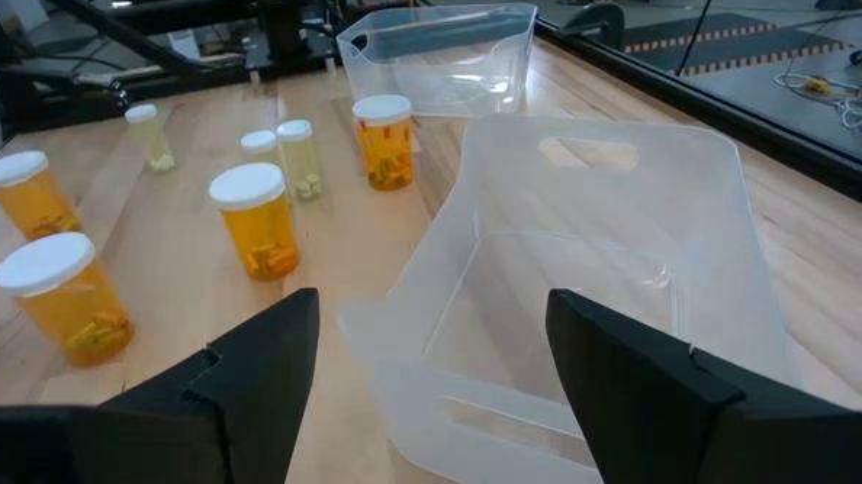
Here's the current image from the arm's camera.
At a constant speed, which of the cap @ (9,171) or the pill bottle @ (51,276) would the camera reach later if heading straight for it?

the cap

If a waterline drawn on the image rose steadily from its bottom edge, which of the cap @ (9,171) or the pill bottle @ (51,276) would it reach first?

the pill bottle

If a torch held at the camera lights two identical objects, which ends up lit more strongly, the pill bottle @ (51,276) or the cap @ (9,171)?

the pill bottle

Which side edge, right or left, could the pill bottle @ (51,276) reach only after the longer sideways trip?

right

